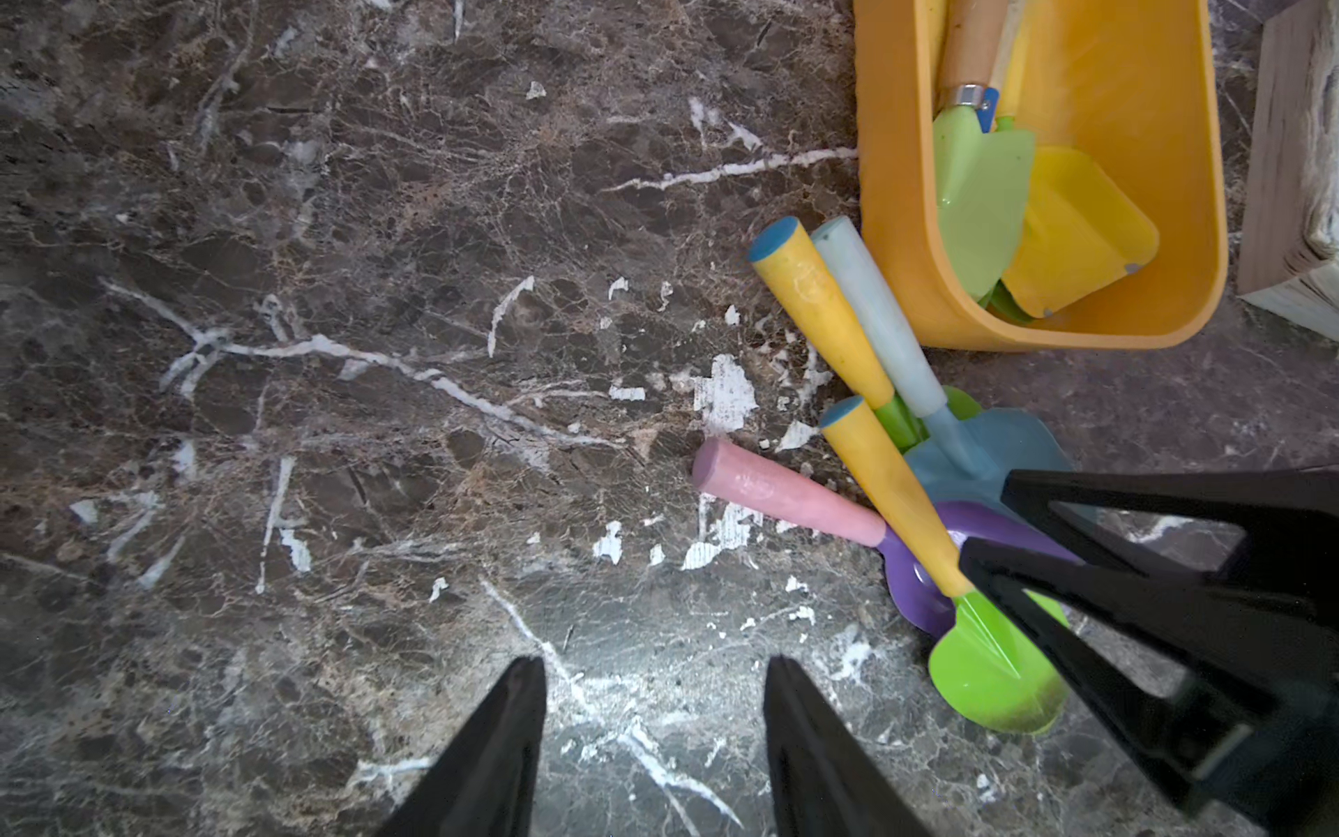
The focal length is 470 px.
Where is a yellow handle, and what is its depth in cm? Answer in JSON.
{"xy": [853, 431], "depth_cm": 22.6}
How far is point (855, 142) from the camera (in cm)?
26.8
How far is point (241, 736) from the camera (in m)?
0.20
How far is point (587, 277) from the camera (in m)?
0.23
